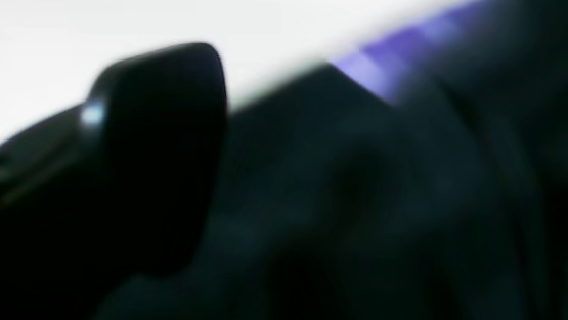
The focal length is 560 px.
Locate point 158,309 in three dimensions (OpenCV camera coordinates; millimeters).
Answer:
(-34, 42, 178)

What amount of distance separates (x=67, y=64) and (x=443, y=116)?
126 mm

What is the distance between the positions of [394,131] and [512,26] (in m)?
0.06

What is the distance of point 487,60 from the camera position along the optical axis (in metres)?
0.18

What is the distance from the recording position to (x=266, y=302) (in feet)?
0.57

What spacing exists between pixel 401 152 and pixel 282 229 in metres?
0.04

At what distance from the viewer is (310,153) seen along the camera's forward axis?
0.612 feet

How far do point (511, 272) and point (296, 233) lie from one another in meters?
0.07

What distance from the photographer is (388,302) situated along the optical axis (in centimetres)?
16.9

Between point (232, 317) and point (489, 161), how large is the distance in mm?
92

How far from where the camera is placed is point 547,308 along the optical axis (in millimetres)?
163

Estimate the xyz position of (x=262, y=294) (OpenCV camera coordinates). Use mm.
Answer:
(-5, 39, 174)

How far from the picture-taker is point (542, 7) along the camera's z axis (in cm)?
18.6

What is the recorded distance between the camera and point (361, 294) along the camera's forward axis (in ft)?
0.56

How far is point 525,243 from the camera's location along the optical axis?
16.8 centimetres

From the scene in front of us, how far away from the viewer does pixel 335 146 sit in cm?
18.6

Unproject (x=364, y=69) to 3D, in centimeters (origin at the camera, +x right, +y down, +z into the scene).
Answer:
(2.8, -3.1, 19.0)

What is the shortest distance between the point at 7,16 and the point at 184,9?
56mm
